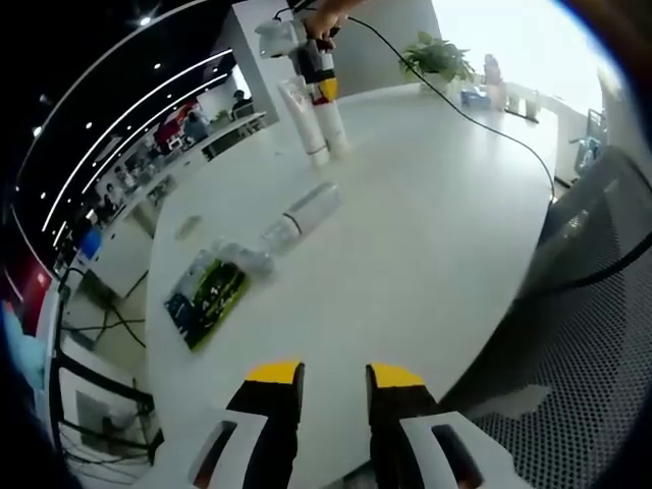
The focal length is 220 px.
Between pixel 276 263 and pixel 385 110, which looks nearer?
pixel 276 263

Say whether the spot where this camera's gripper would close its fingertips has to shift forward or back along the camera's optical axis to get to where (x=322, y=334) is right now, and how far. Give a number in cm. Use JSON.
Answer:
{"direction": "forward", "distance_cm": 5.8}

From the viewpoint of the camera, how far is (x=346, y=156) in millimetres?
386

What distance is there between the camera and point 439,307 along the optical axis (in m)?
0.168

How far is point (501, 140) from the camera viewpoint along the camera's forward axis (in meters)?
0.328

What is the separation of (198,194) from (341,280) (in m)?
0.594

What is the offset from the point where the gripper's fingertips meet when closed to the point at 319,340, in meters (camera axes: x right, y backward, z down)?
(-0.012, -0.055, 0.014)

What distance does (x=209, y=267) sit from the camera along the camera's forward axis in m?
0.280

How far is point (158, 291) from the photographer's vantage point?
299 mm

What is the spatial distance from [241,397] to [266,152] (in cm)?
66.3

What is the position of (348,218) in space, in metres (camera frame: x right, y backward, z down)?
(0.016, -0.265, -0.060)

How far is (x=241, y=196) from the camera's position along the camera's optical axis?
16.05 inches

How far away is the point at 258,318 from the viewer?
210mm

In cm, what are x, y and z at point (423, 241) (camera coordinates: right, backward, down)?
(9.2, -21.4, -2.6)

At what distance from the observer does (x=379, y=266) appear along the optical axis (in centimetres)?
21.0

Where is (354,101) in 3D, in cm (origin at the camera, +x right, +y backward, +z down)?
(8.8, -83.1, -81.0)

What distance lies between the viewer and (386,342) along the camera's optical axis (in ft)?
0.536

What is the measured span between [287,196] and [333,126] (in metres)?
0.161

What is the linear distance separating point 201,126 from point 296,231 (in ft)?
12.847

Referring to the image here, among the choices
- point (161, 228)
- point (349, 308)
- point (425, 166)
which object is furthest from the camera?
point (161, 228)

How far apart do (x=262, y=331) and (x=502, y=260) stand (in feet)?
0.837

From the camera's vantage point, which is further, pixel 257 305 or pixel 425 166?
pixel 425 166

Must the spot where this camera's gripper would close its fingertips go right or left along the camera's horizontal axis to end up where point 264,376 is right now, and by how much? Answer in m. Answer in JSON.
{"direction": "left", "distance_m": 0.029}

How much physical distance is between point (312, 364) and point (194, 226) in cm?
41.3

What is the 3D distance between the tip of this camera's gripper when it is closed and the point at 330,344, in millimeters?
53

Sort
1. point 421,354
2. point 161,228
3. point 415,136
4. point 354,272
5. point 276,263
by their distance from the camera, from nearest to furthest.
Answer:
point 421,354 → point 354,272 → point 276,263 → point 415,136 → point 161,228
